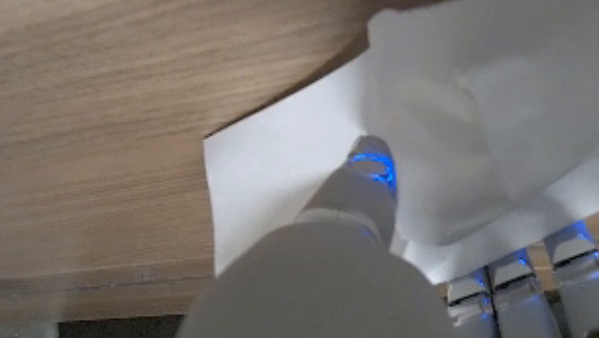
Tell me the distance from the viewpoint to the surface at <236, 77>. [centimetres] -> Close to 19.3 centimetres.
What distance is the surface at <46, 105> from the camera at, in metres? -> Around 0.230 metres.
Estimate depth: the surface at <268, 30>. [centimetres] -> The surface at <268, 30> sits about 16.6 centimetres away.
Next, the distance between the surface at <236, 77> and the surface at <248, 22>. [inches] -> Straight line: 1.2 inches.
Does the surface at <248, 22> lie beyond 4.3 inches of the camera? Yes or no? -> yes
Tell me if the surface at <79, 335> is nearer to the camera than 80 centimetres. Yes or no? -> no
